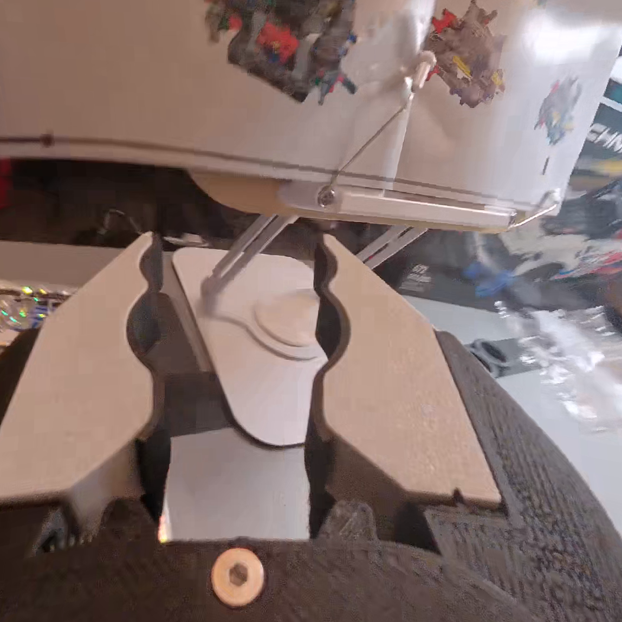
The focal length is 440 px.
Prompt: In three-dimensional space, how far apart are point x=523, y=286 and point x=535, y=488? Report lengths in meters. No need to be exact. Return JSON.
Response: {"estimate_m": 0.59}

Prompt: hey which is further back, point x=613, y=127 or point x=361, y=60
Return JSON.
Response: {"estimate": "point x=613, y=127"}

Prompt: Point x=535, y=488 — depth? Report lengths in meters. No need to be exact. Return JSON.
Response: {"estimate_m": 0.07}

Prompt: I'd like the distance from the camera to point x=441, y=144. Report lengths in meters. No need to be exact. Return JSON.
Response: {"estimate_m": 0.27}

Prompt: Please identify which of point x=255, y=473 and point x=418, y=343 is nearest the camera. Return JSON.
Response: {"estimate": "point x=418, y=343"}

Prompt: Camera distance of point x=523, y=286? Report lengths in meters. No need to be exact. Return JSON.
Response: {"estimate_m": 0.61}

